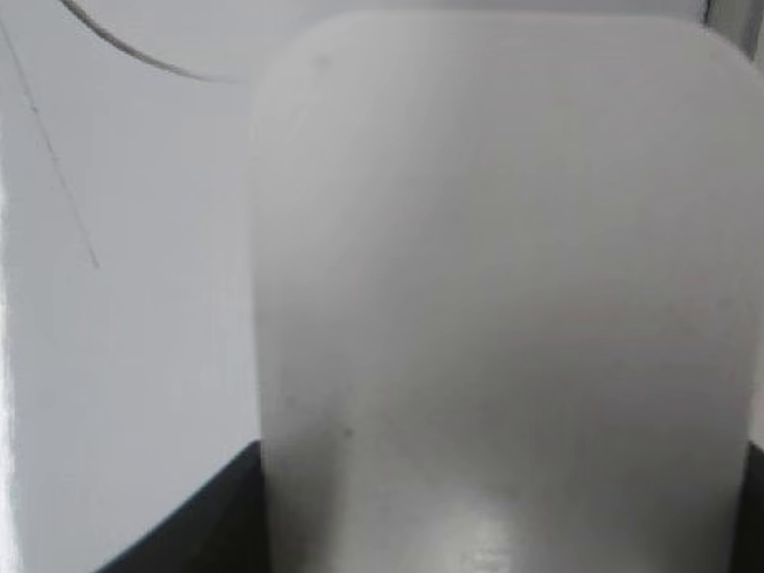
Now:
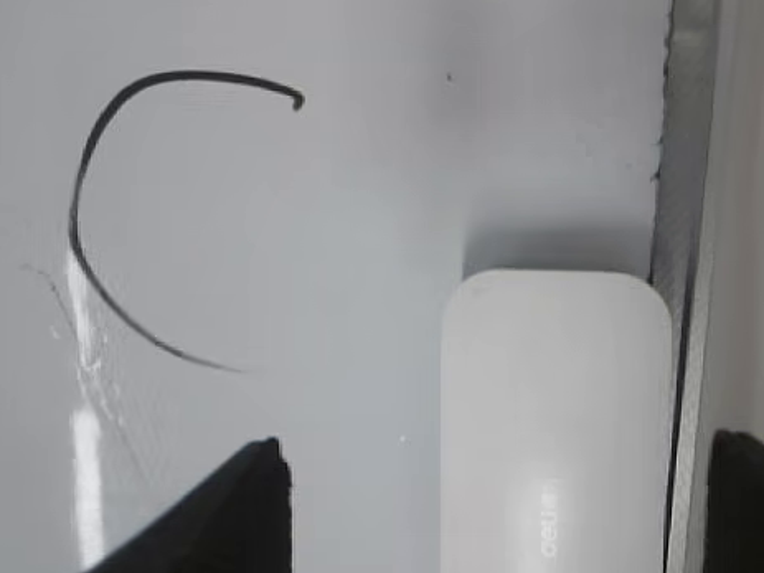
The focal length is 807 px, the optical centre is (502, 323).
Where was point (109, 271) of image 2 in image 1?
out of view
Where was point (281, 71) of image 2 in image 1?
out of view
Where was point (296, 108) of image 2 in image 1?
out of view
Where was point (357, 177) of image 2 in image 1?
out of view
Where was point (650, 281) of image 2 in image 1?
[705, 15]
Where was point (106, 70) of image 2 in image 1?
out of view
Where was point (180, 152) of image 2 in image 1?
out of view
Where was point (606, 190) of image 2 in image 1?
out of view
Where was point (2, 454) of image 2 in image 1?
out of view
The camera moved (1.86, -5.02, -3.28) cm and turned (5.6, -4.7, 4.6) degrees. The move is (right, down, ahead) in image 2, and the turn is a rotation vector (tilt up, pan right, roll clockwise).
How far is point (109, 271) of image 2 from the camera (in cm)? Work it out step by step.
Same point in image 1: out of view, so can't triangulate
Depth by eye ~ 26.1 cm
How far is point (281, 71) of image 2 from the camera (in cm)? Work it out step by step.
Same point in image 1: out of view, so can't triangulate
Depth by eye ~ 24.4 cm
